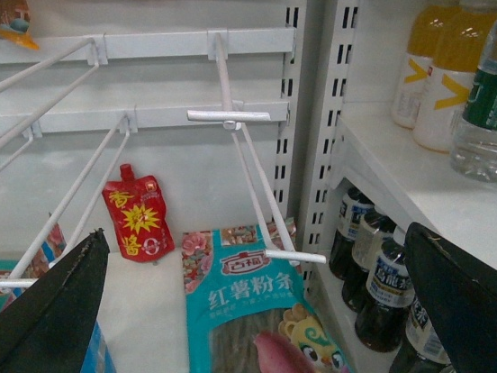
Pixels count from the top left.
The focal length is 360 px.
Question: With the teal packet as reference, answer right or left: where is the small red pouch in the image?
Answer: left

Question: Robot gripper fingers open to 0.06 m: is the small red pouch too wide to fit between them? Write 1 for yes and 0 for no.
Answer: 1

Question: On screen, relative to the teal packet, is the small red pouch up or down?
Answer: up

